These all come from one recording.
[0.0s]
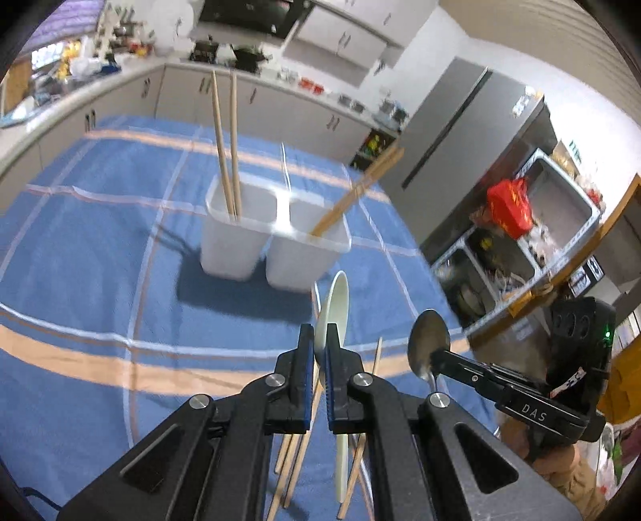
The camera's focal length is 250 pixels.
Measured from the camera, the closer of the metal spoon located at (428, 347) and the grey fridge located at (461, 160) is the metal spoon.
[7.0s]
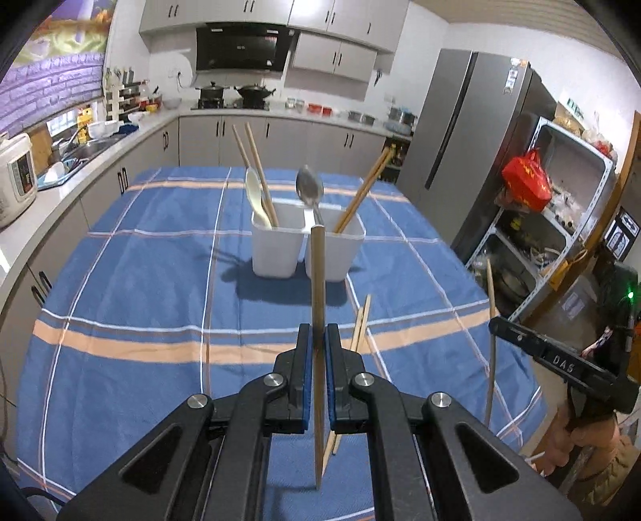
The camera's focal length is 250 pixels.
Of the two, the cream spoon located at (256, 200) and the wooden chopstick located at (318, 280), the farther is the cream spoon.
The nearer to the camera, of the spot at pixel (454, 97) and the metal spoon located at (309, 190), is the metal spoon located at (309, 190).
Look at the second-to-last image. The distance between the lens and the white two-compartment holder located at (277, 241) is 9.5 inches.
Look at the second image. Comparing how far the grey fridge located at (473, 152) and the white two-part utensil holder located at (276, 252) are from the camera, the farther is the grey fridge.
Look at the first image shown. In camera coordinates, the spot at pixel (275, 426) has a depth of 2.6 inches.
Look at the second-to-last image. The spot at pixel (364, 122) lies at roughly 80.1 inches from the camera.
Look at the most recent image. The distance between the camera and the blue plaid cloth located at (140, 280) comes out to 11.7 inches.
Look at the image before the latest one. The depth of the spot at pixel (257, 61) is 60.6 inches.
